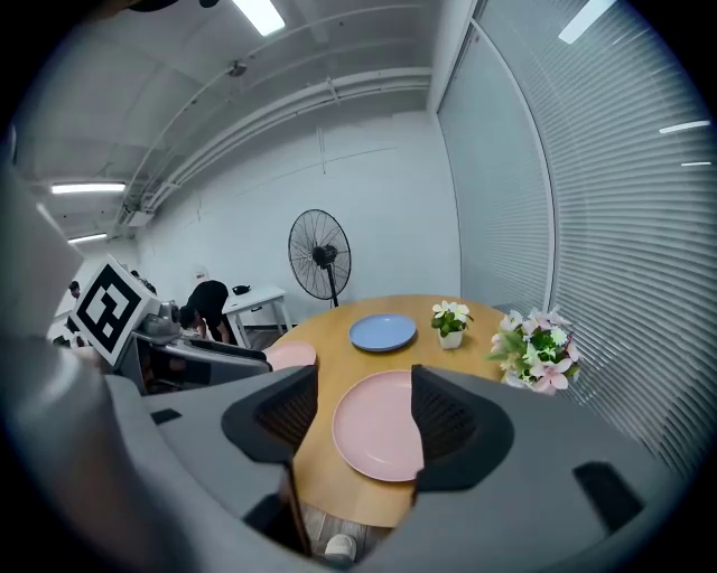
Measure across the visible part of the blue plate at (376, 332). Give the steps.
Physical span ≈ 24.4 cm
Opposite edges: (350, 332), (415, 332)
Span in pixels = 415 - 350 = 65 px
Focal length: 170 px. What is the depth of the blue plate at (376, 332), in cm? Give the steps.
Depth = focal length × physical span / span in pixels = 170 × 24.4 / 65 = 63.8 cm
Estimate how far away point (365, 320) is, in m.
0.71
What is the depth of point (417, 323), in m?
0.66
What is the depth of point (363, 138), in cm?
162.4
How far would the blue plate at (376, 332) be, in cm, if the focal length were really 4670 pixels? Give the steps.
Depth = focal length × physical span / span in pixels = 4670 × 24.4 / 65 = 1753.0 cm
